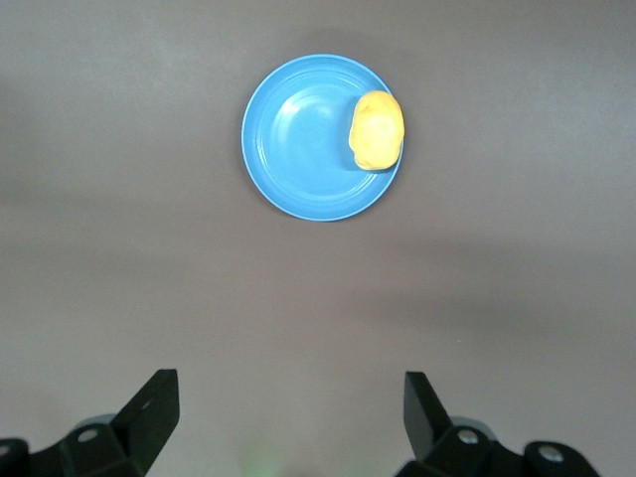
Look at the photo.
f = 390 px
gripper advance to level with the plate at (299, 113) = 34.3 centimetres
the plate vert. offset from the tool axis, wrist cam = up: 18.0 centimetres
